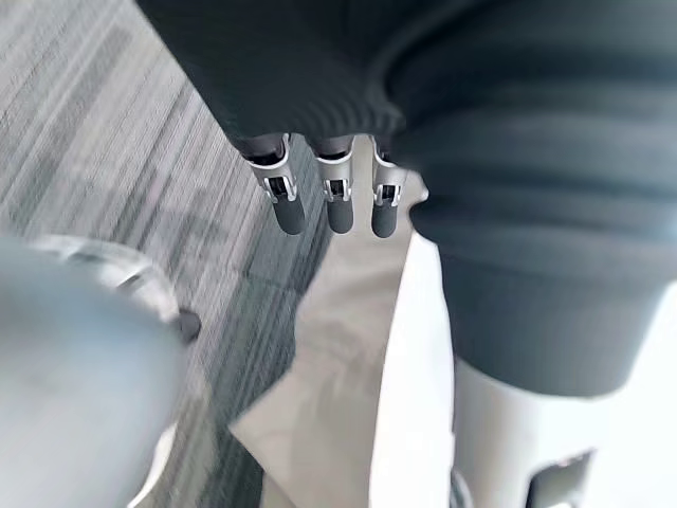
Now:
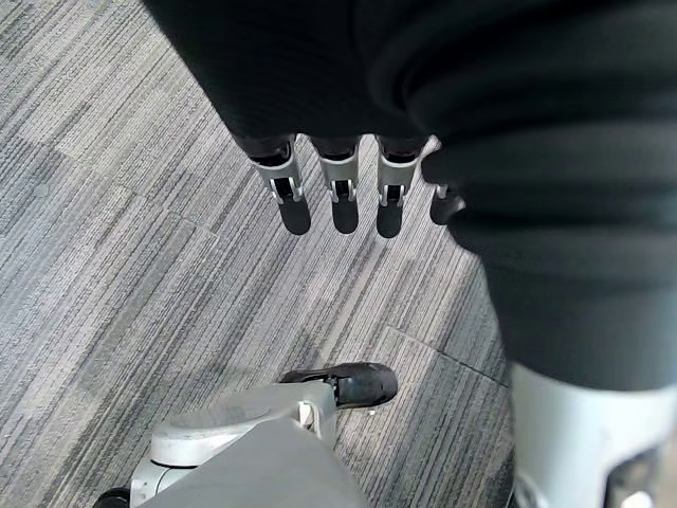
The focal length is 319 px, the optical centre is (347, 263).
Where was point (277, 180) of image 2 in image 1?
on the gripper
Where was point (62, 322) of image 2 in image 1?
out of view
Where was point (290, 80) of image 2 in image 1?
on the gripper
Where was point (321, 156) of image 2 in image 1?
on the gripper
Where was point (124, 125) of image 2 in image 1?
out of view
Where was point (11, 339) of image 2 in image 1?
out of view
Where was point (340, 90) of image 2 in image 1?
on the gripper
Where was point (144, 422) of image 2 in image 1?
out of view
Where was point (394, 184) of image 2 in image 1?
on the gripper
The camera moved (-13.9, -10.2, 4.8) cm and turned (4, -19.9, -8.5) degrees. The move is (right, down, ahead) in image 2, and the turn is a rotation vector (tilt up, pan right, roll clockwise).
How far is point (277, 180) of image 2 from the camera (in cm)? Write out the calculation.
Same point in image 1: it moves with the camera, so can't triangulate
Depth ~ 14.2 cm
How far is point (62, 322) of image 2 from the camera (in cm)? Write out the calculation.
Same point in image 1: out of view, so can't triangulate
Depth ~ 49.8 cm
